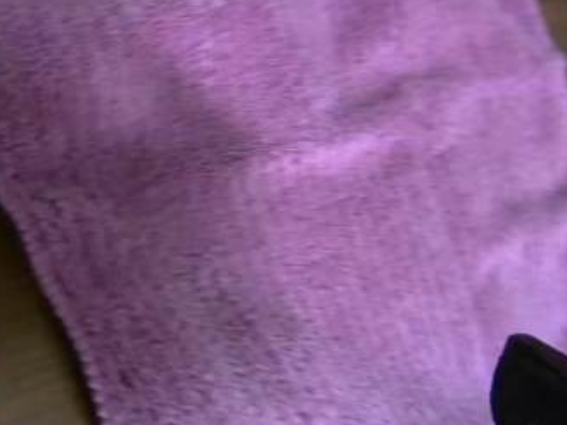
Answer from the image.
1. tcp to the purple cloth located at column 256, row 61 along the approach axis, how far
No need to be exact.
That'd be 0.12 m.
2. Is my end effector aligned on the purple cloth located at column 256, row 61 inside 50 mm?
Yes.
